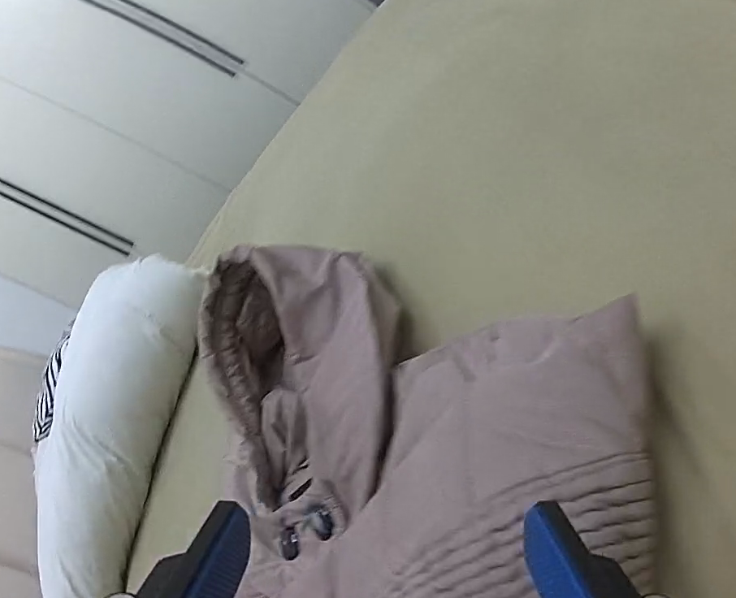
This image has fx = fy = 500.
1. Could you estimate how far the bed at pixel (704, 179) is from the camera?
Approximately 8.6 in
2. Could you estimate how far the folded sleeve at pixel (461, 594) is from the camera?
Approximately 6.5 in
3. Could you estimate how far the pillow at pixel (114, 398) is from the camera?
Approximately 31.5 in
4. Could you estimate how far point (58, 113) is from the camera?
Approximately 64.6 in
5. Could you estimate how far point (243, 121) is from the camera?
Approximately 72.5 in
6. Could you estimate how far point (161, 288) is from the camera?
Approximately 34.2 in
